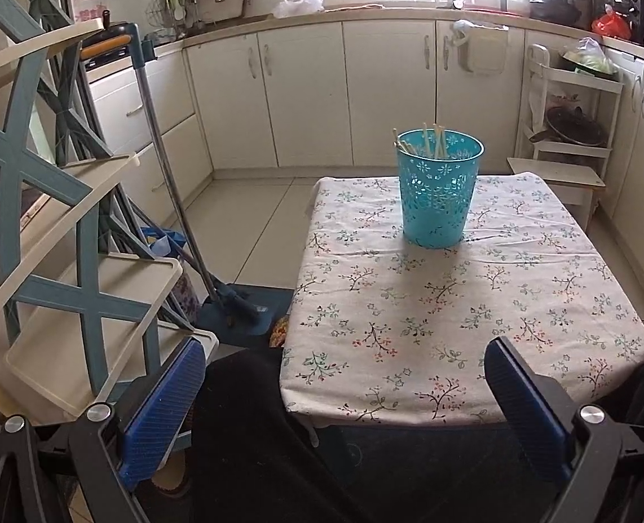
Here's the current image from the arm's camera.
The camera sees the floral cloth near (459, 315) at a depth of 42.9 cm.
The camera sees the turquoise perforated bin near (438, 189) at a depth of 46.1 cm.
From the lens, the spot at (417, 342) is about 40.5 cm away.
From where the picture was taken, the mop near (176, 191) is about 64.7 cm away.
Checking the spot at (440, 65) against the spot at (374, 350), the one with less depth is the spot at (374, 350).
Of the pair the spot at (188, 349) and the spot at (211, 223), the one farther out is the spot at (211, 223).
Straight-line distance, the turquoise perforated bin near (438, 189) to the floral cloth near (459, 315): 17.8 cm.
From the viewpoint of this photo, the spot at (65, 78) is 29.0 cm away.
